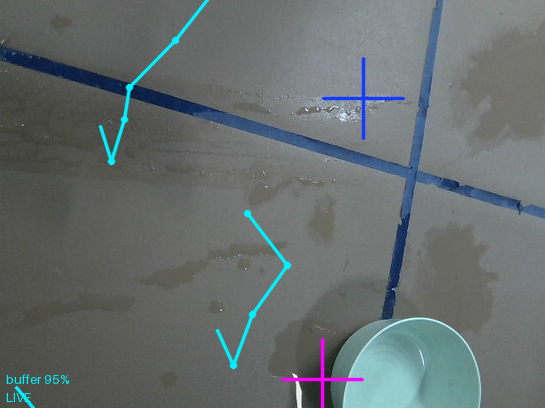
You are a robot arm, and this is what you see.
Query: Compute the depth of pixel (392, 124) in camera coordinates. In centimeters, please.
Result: 34.5 cm, roughly.
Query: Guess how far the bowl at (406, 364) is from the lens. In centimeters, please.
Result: Approximately 33.1 cm.
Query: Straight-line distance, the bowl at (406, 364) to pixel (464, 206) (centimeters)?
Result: About 15.0 cm apart.
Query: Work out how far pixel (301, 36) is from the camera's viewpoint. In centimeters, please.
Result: Estimated at 32.3 cm.
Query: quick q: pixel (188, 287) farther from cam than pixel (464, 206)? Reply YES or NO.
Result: NO
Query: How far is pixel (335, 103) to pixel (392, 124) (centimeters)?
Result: It's about 5.6 cm.
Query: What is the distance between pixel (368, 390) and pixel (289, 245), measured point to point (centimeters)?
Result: Looks like 13.6 cm.
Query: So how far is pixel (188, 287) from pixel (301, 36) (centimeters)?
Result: roughly 21.8 cm
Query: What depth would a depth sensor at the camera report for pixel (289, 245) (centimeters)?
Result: That's 31.3 cm.
